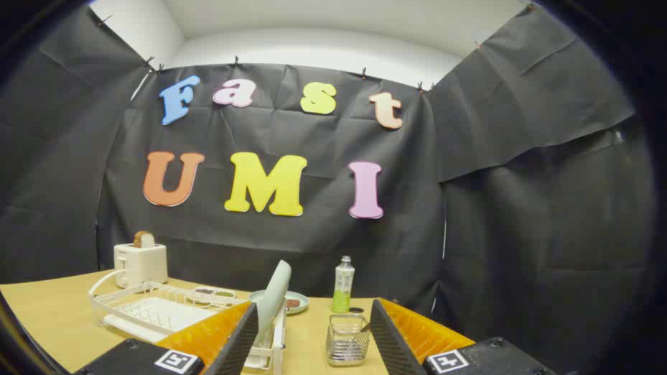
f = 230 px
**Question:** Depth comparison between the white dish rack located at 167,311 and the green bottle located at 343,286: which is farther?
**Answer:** green bottle

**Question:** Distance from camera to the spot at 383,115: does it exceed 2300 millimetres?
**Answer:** nope

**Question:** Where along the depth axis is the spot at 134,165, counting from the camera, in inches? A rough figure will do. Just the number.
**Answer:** 34

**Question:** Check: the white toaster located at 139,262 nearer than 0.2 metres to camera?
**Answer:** nope

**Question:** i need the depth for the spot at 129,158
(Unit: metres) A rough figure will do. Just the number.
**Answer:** 0.86

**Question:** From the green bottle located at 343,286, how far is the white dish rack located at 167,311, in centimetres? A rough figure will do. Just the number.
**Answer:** 54

